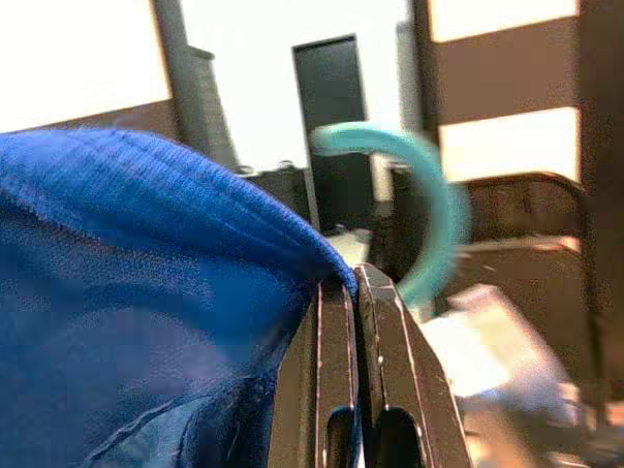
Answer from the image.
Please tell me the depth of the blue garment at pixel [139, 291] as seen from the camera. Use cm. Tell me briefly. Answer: 10 centimetres, roughly.
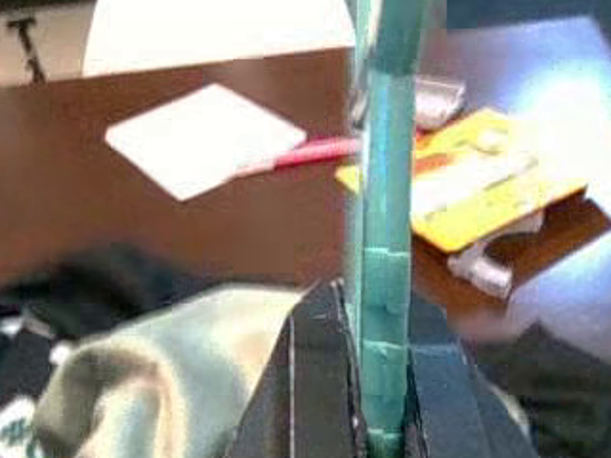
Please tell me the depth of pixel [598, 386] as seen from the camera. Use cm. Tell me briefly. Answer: 32 centimetres, roughly.
